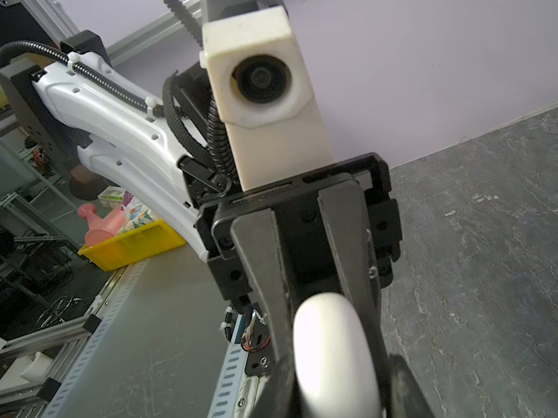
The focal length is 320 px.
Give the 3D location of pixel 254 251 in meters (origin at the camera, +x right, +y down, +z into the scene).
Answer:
(-0.009, 0.016, 0.140)

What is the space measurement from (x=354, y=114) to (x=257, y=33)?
546 millimetres

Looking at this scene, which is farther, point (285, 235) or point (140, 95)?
point (140, 95)

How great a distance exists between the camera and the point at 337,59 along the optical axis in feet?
1.860

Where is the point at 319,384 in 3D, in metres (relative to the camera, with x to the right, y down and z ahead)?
(0.011, 0.041, 0.084)

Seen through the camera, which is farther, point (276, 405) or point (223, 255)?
point (223, 255)

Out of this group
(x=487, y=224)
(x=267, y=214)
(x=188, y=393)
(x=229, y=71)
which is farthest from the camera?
(x=188, y=393)

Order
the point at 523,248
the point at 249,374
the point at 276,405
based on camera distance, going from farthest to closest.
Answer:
the point at 249,374, the point at 523,248, the point at 276,405

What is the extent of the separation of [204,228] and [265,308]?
65mm

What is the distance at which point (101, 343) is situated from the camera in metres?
0.723

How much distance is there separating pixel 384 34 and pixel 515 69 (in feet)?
0.812

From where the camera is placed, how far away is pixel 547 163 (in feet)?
1.380

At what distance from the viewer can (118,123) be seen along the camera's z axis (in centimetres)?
33.2

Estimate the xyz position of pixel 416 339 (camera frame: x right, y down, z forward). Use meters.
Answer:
(0.162, 0.143, 0.366)

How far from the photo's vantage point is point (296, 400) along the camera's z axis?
0.285 ft

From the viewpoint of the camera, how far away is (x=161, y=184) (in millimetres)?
406

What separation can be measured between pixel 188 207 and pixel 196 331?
0.866 feet

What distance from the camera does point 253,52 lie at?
107 mm

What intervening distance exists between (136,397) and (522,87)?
32.05 inches

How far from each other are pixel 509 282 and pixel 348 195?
0.322 meters

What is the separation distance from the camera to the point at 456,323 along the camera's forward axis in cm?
35.1

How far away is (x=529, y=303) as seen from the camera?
0.318m

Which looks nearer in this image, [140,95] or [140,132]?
[140,132]
